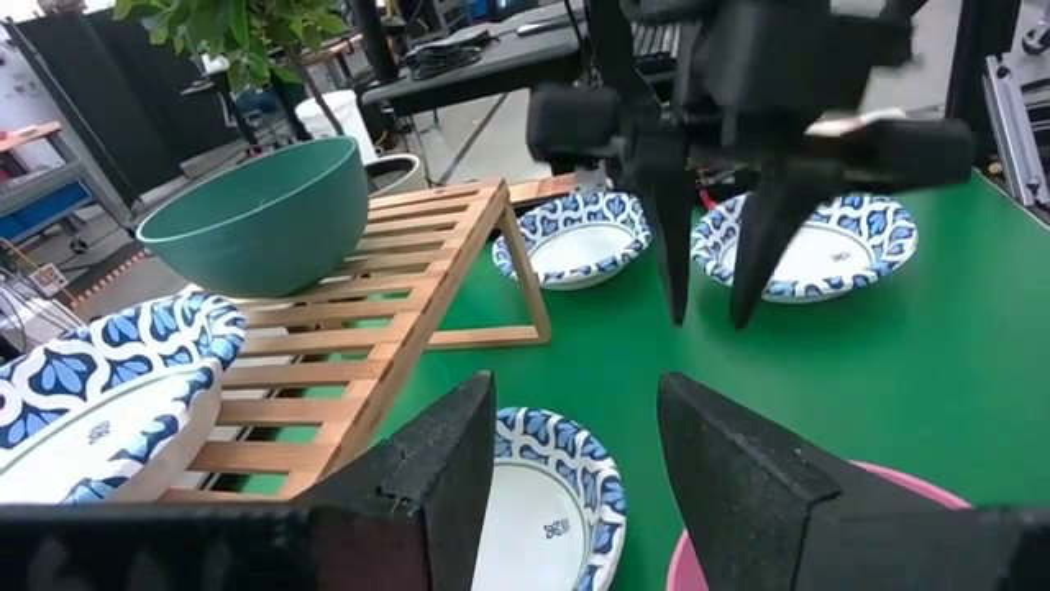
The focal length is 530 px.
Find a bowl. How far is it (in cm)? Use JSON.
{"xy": [260, 230], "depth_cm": 31.2}
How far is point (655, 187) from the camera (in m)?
0.234
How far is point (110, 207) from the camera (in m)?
3.928
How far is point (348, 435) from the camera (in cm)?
23.7
